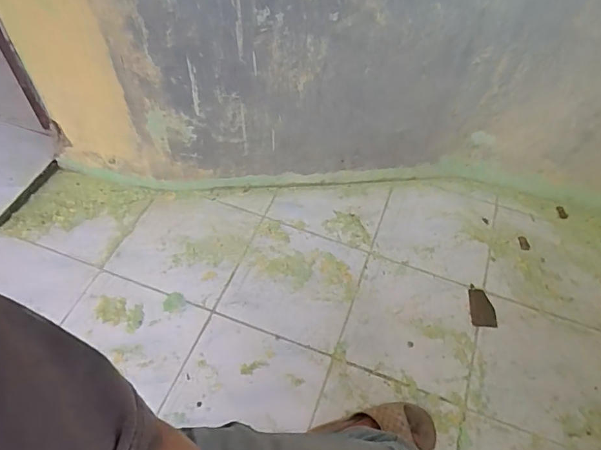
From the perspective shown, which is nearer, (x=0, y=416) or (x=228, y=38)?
(x=0, y=416)

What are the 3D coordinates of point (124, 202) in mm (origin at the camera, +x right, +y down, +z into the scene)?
(-483, -62, 1277)

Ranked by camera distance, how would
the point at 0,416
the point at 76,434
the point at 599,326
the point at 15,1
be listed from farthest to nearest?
the point at 599,326, the point at 15,1, the point at 76,434, the point at 0,416

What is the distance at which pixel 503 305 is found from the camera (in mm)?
1142

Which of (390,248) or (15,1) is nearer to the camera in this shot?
(15,1)

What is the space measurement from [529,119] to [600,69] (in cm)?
18.8

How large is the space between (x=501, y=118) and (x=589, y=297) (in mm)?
516

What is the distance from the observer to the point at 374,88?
1117mm

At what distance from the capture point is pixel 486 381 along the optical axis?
3.348 feet

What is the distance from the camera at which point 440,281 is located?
1.167 meters

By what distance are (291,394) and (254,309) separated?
218 mm

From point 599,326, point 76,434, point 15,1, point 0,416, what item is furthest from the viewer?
point 599,326

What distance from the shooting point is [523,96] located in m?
1.155

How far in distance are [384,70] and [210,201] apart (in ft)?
1.904

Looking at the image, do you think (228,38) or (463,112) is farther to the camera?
(463,112)

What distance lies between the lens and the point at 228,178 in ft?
4.235

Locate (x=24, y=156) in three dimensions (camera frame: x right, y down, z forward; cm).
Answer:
(-78.8, -19.6, 133.9)

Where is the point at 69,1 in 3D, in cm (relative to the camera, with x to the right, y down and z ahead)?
(-45.3, -43.8, 91.2)

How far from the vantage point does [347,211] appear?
4.246 feet

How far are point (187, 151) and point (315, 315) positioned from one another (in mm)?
531

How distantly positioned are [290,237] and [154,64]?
1.752 feet

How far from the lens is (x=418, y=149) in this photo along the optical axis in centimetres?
129.2

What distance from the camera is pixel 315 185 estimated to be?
1334 millimetres
